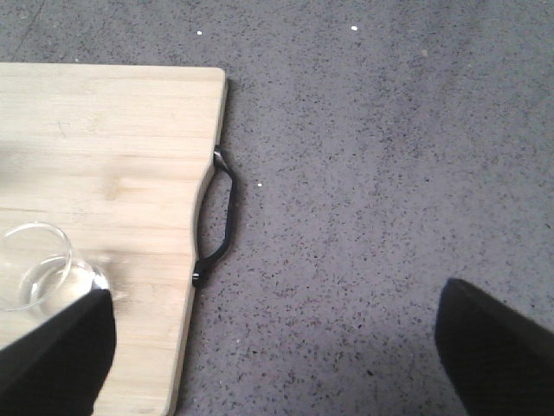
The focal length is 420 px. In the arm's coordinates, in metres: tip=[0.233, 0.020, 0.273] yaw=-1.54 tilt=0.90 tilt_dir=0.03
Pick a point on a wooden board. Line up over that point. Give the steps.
Wooden board: at (106, 145)
Spot straight below the gripper: (283, 392)
Offset right in the image ≈ -0.132 m
Offset up in the image ≈ 0.176 m
Image right, in the arm's axes = (cos(yaw), sin(yaw)) = (cos(-1.54), sin(-1.54)) = (0.031, -1.000)
Image up, in the arm's axes = (-sin(yaw), cos(yaw)) = (1.000, 0.031)
Move = offset right * image right + offset up * image up = -0.132 * (0.031, -1.000) + 0.176 * (1.000, 0.031) = (0.172, 0.137) m
Target = tip + move = (0.233, 0.020) + (0.172, 0.137) = (0.405, 0.157) m
Length of the move = sqrt(0.172^2 + 0.137^2) = 0.220 m
Already lined up (within 0.02 m)? 0.220 >= 0.02, so no
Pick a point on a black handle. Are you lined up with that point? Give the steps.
Black handle: at (204, 263)
Spot straight below the gripper: (283, 392)
Offset right in the image ≈ -0.051 m
Offset up in the image ≈ 0.078 m
Image right, in the arm's axes = (cos(yaw), sin(yaw)) = (cos(-1.54), sin(-1.54)) = (0.031, -1.000)
Image up, in the arm's axes = (-sin(yaw), cos(yaw)) = (1.000, 0.031)
Move = offset right * image right + offset up * image up = -0.051 * (0.031, -1.000) + 0.078 * (1.000, 0.031) = (0.076, 0.053) m
Target = tip + move = (0.233, 0.020) + (0.076, 0.053) = (0.309, 0.073) m
Length of the move = sqrt(0.076^2 + 0.053^2) = 0.093 m
Lined up (within 0.02 m)? 0.093 >= 0.02, so no
